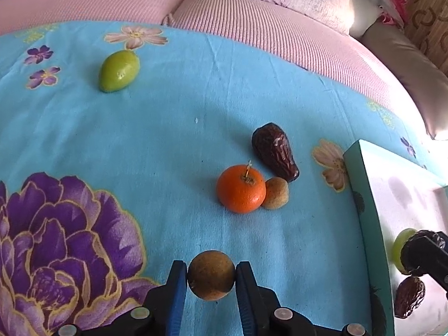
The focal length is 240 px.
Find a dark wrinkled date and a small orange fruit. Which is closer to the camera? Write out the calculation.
Dark wrinkled date: at (270, 143), depth ≈ 19.4 cm
Small orange fruit: at (240, 188), depth ≈ 16.4 cm
Compare the depths: 16.4 < 19.4
Answer: small orange fruit
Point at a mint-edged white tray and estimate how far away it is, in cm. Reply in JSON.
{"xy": [397, 195], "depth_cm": 24.5}
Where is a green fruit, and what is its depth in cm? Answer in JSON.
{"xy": [119, 69], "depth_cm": 19.5}
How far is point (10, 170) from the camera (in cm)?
14.4
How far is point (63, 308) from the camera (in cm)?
11.9
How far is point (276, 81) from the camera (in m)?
0.282
